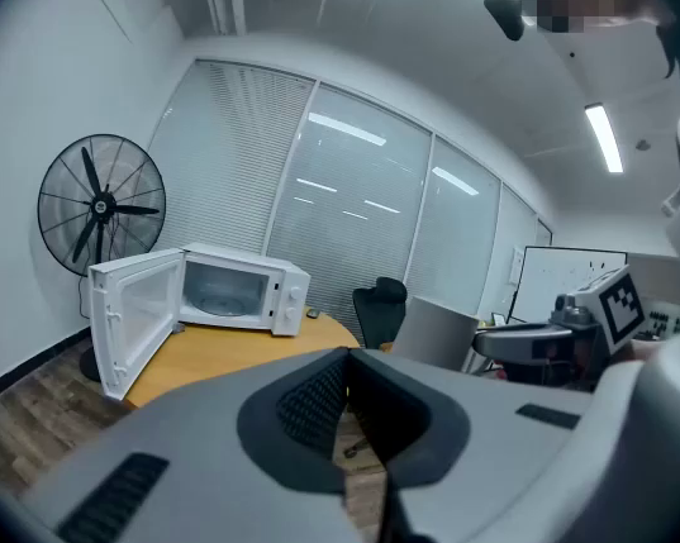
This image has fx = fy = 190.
Input: please estimate depth for the spot at (414, 136)
Give it in centimetres. Leave out the unit.
Output: 137
Input: The spot at (464, 144) is how far from the white microwave at (226, 291)? Give it in centimetres. Leave out the unit.
Output: 241
Input: Estimate the distance between the camera and the white microwave at (226, 291). Give it in centimetres. Leave out the unit.
Output: 77
Input: distance from camera to the spot at (370, 91)? Give it in centimetres. Leave out the unit.
Output: 123
Input: Say the depth of the spot at (376, 300). Give it in centimetres. Leave out the unit.
Output: 127
Input: the spot at (446, 137) further from lens than the spot at (503, 161)
Output: no
Input: Depth to the spot at (464, 144), please. Give it in centimetres. Leave out the unit.
Output: 154
Input: What is the distance between the camera and the spot at (400, 194)? Give it in centimetres. Leave out the unit.
Output: 141
